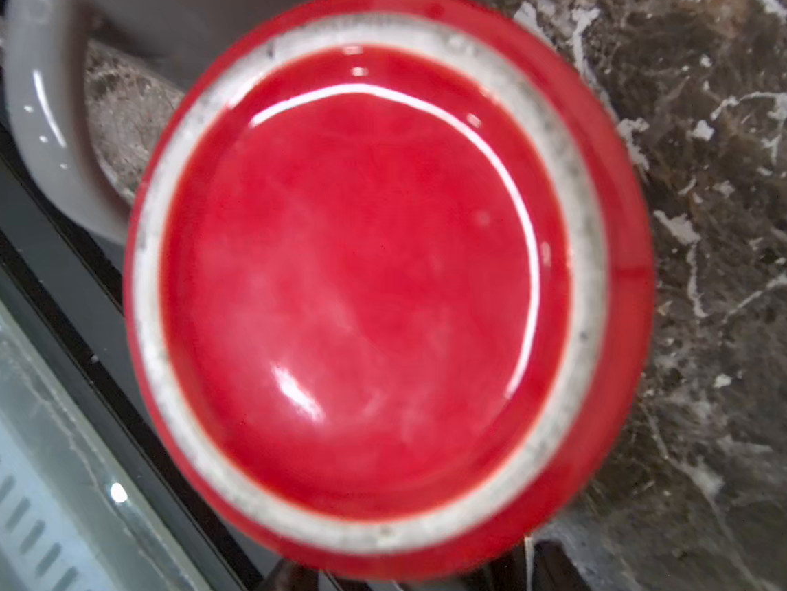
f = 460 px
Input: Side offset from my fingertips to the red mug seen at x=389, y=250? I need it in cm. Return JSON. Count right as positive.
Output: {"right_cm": -0.4}
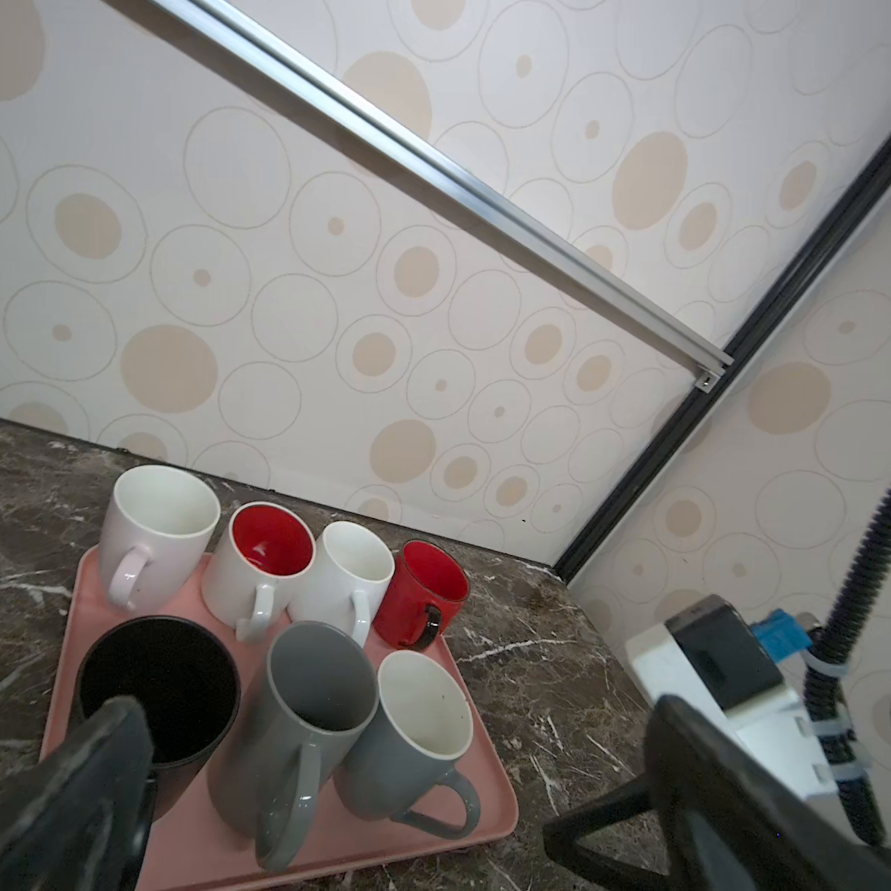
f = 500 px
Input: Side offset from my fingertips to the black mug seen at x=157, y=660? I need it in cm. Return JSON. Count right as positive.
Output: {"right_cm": -14.8}
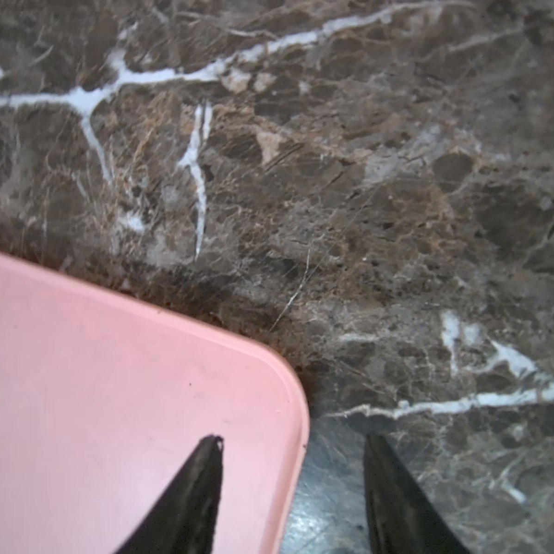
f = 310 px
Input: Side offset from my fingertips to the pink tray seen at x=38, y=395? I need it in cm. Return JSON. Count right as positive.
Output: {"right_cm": -13.5}
